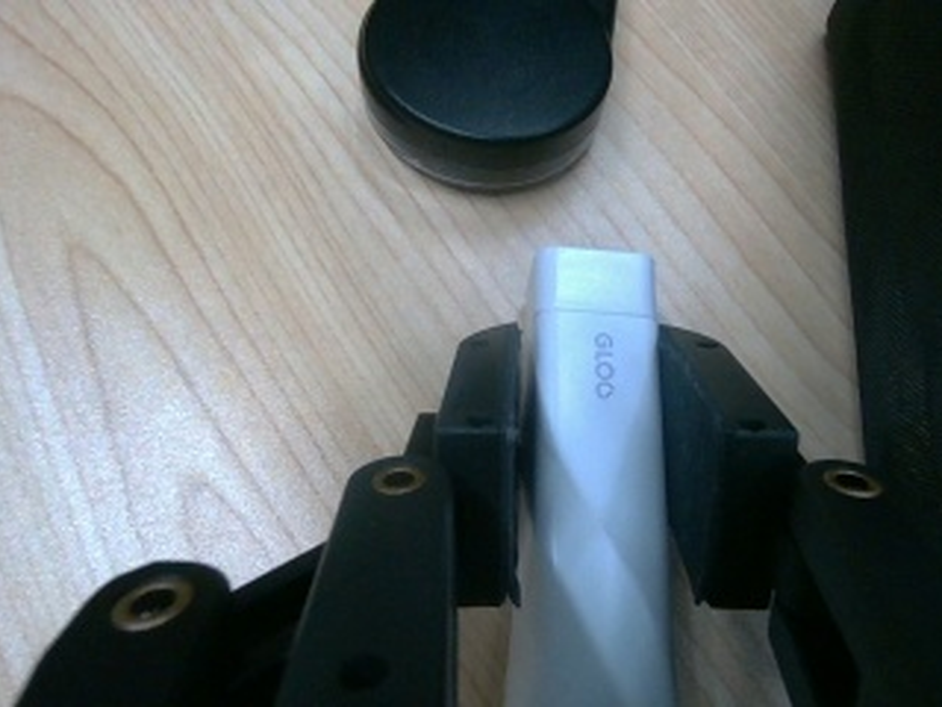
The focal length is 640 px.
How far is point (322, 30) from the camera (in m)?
0.139
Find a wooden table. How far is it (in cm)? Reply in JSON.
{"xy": [122, 296], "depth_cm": 11.3}
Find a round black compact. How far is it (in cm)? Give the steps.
Position in the image: (487, 69)
Endpoints: (366, 97), (604, 97)
Span in the image = 604 - 366 = 238 px
True span ~ 4.4 cm
Depth = focal length * true span / span in the image = 640 * 4.4 / 238 = 11.8 cm
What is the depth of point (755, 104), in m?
0.145
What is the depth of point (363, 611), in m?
0.054
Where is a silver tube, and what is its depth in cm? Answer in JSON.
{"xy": [593, 487], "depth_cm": 8.4}
